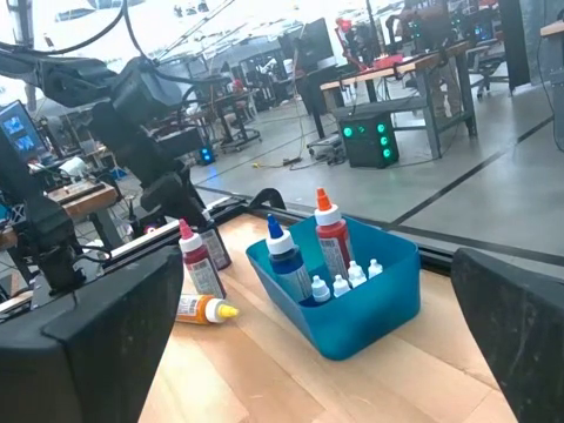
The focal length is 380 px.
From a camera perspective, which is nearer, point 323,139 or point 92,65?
point 92,65

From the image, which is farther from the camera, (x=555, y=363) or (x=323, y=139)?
(x=323, y=139)

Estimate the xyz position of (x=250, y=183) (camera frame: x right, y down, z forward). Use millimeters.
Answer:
(-320, -284, 3945)

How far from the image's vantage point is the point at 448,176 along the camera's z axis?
2629 millimetres

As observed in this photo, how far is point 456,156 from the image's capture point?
9.653 ft

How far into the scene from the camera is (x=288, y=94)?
14.374 feet

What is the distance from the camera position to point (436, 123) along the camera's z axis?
302.6 centimetres

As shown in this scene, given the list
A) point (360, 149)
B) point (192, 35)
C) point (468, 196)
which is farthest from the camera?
point (192, 35)

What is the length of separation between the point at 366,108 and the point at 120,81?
3084 mm

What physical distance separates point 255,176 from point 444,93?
77.95 inches

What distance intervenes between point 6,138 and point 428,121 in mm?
2890

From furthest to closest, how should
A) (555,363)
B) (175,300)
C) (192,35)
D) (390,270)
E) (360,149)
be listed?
(192,35), (360,149), (390,270), (175,300), (555,363)

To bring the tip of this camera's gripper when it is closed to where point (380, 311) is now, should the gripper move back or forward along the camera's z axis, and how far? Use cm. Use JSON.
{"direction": "forward", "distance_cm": 23.1}

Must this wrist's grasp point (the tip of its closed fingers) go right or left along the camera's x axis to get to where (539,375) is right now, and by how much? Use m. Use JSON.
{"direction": "right", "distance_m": 0.041}

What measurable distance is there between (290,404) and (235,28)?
4.358m

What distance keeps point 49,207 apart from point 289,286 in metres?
0.491

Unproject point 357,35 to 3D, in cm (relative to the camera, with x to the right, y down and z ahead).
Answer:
(63.1, -146.1, 316.8)

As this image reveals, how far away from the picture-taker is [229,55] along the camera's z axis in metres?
4.160

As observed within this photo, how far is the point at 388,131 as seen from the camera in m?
3.138

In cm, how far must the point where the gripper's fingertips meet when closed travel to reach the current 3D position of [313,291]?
28.0

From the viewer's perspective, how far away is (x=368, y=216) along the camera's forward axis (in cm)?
245.1

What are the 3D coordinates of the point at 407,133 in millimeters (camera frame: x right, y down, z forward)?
(1313, -819, 3999)

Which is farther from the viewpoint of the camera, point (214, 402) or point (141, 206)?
point (141, 206)

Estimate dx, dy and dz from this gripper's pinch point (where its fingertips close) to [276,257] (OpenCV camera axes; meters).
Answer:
(-0.016, 0.028, 0.275)

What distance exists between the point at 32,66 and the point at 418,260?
545mm

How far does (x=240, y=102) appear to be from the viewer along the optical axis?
435.1 cm

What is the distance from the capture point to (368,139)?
3.243 metres
